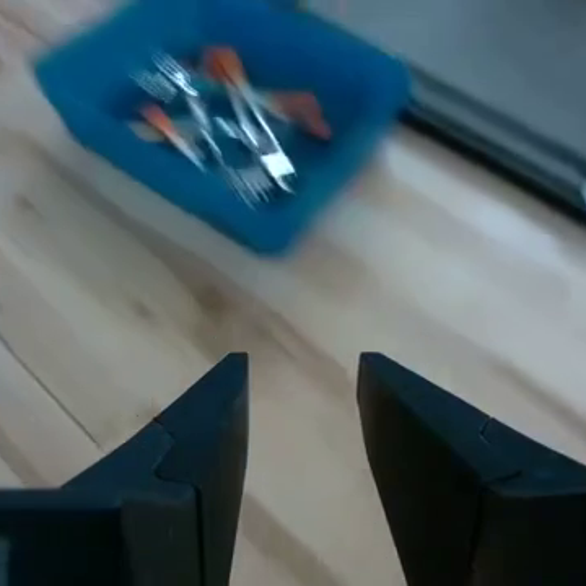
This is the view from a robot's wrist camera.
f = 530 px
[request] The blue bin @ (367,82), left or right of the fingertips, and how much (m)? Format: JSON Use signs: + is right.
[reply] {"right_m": 0.072}
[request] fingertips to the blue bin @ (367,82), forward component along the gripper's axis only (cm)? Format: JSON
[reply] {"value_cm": 37.7}
